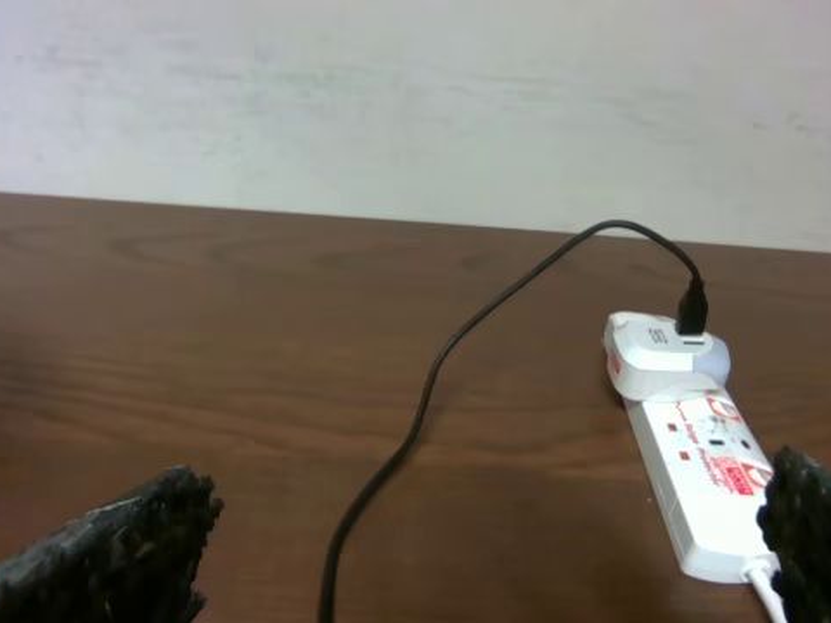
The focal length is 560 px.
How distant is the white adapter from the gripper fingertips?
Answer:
Approximately 235 millimeters
